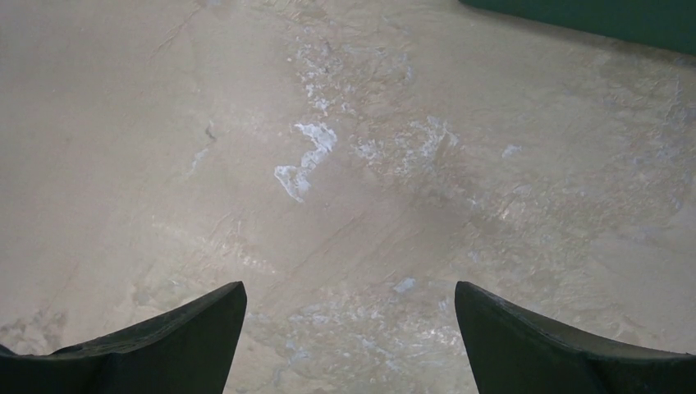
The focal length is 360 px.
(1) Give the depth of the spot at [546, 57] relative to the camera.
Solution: It's roughly 234 millimeters from the lens.
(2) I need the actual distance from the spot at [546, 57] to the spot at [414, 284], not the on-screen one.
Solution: roughly 178 millimeters
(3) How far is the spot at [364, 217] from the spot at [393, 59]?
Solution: approx 114 millimeters
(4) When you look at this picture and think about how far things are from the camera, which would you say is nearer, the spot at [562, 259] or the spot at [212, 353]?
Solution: Closer: the spot at [212, 353]
